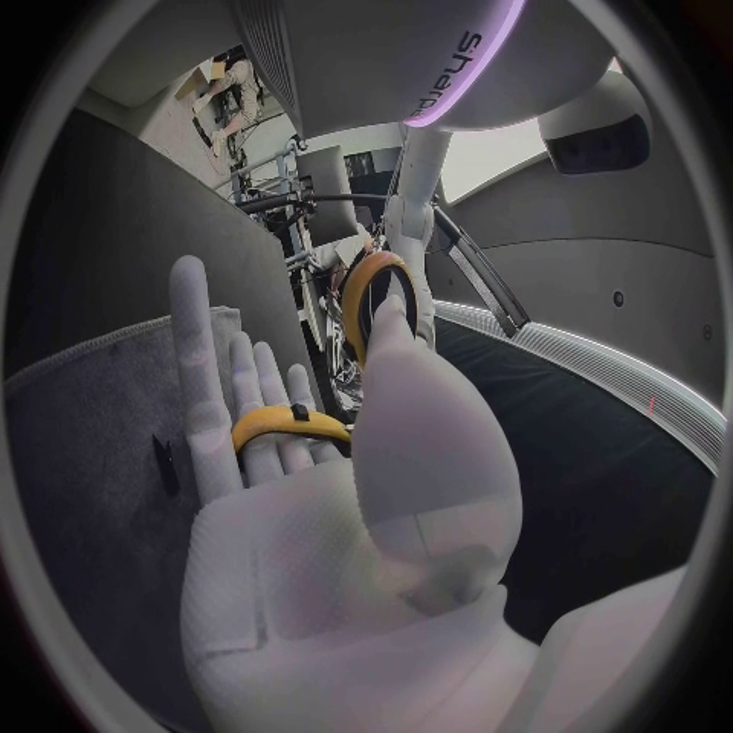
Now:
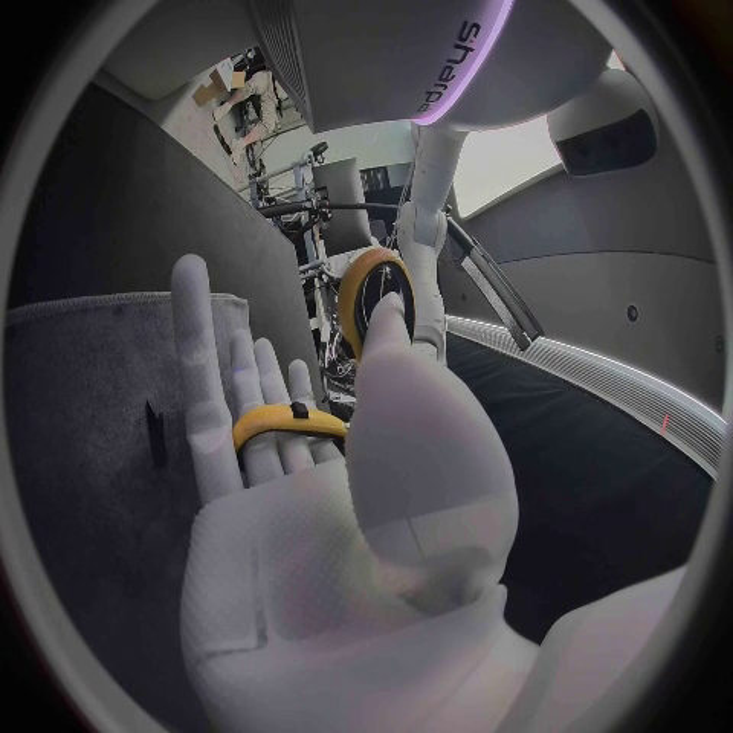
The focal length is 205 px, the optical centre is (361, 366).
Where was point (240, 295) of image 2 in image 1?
[232, 305]
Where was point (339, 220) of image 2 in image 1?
[325, 211]
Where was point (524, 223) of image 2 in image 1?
[510, 209]
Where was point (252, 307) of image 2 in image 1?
[244, 314]
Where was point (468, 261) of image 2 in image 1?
[455, 251]
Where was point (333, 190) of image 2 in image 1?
[318, 180]
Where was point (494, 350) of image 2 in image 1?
[480, 333]
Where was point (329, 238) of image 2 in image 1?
[314, 228]
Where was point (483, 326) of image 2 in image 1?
[468, 309]
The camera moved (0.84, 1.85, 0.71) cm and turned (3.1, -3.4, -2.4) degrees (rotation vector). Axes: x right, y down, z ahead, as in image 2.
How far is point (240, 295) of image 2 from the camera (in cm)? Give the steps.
In image 1: (232, 305)
Lens distortion: too large to triangulate
Estimated depth ≈ 27.0 cm
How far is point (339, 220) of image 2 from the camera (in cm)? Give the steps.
In image 1: (325, 211)
Lens distortion: too large to triangulate
Estimated depth ≈ 131.3 cm
